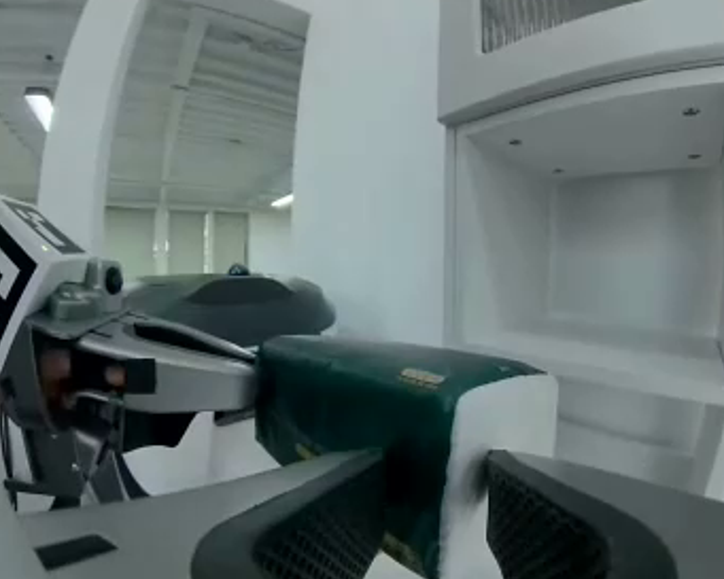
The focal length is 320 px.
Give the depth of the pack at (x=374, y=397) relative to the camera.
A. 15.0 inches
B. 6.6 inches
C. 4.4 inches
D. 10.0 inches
C. 4.4 inches
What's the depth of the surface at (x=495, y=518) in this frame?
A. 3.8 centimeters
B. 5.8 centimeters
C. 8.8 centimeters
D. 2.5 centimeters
C. 8.8 centimeters
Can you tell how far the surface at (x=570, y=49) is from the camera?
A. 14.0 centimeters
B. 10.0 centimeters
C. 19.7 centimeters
C. 19.7 centimeters
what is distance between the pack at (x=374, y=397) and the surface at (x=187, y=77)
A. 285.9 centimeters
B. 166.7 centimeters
A. 285.9 centimeters
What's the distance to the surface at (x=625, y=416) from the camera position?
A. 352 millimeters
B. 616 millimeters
A. 352 millimeters
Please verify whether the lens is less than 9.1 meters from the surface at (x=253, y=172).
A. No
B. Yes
B. Yes
